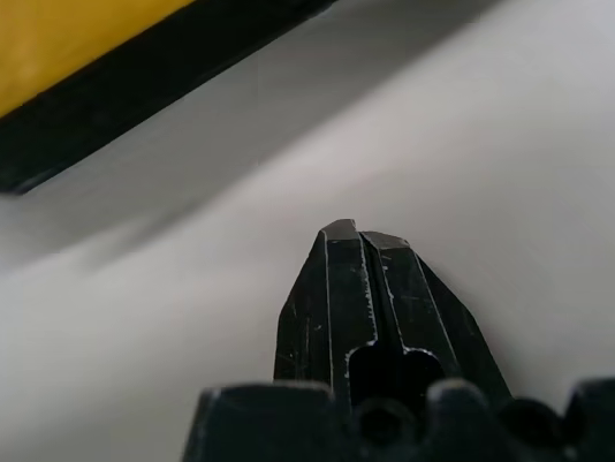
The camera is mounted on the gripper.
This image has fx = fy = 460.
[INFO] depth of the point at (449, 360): 6.2 centimeters
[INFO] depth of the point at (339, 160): 11.5 centimeters
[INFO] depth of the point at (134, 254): 11.4 centimeters
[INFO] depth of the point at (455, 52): 12.3 centimeters
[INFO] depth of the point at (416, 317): 6.8 centimeters
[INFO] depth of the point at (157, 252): 11.3 centimeters
